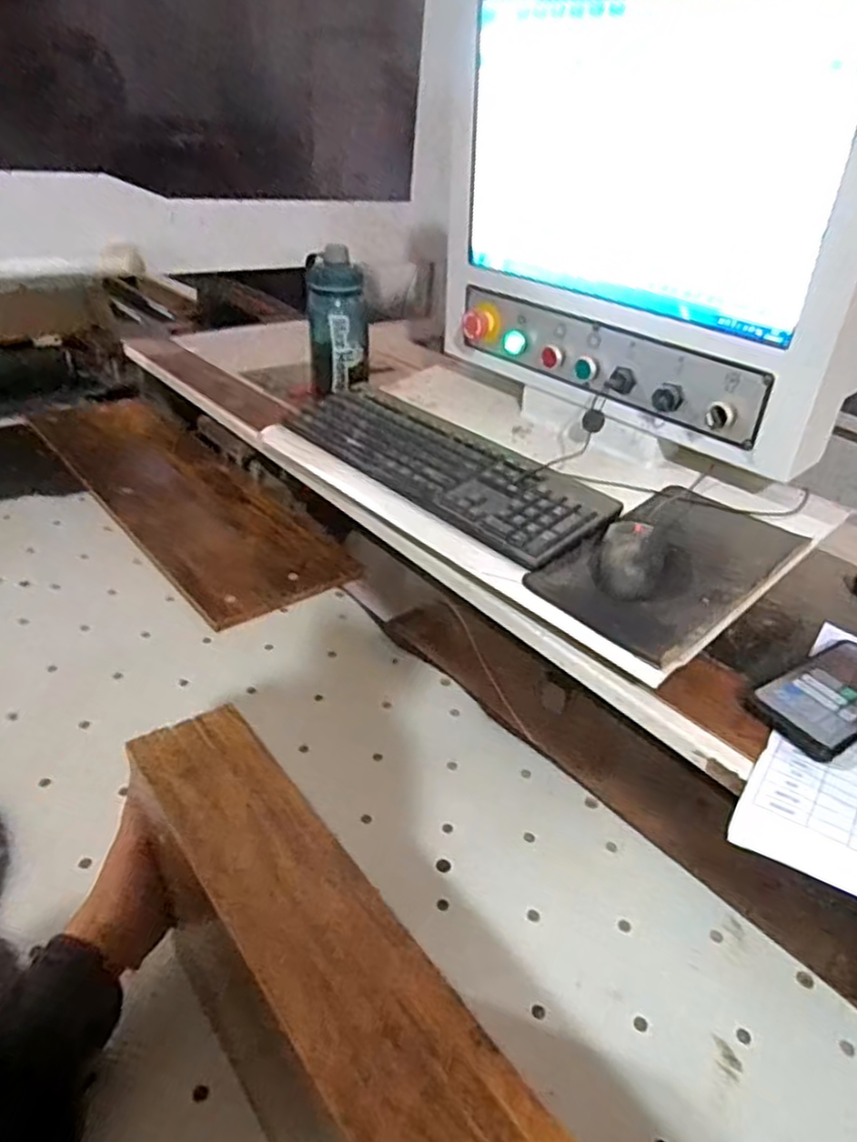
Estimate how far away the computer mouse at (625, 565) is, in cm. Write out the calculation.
Endpoints: (630, 519), (630, 601)
Actual size ≈ 7.5 cm
Apparent size = 601 − 519 = 82 px
Focal length ≈ 710 px
Distance from the camera = focal length × actual size ÷ apparent size = 710 × 7.5 ÷ 82 = 64.9 cm
